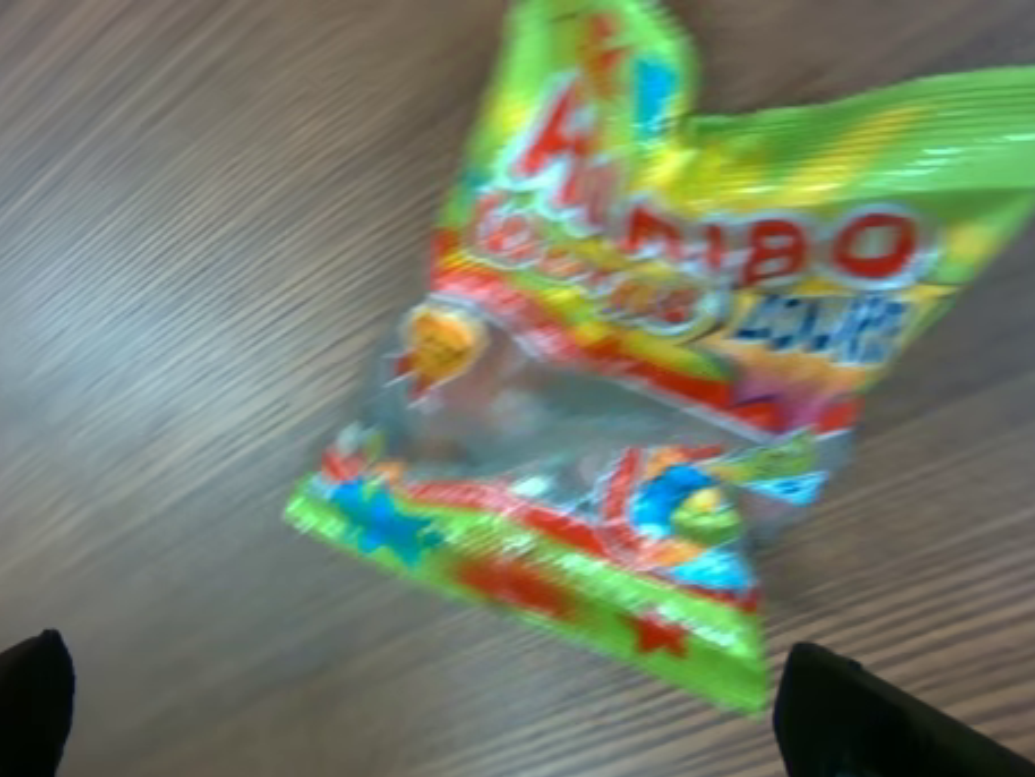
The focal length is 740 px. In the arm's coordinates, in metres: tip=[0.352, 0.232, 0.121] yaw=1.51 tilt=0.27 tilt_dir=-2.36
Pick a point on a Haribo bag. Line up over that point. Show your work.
Haribo bag: pixel (698, 263)
Going straight down, the gripper lands at: (513, 419)
Gap right in the picture: about 0.047 m
Gap up in the picture: about 0.046 m
Picture right, in the arm's axes = (cos(yaw), sin(yaw)) = (cos(1.51), sin(1.51)) = (0.061, 0.998)
Picture up, in the arm's axes = (-sin(yaw), cos(yaw)) = (-0.998, 0.061)
Move = gap right * picture right + gap up * picture up = 0.047 * (0.061, 0.998) + 0.046 * (-0.998, 0.061) = (-0.043, 0.050) m
Target = tip + move = (0.352, 0.232) + (-0.043, 0.050) = (0.309, 0.282) m
Distance to move = sqrt((-0.043)^2 + 0.050^2) = 0.066 m
Lined up before the move (within 0.02 m)? 0.066 >= 0.02, so no
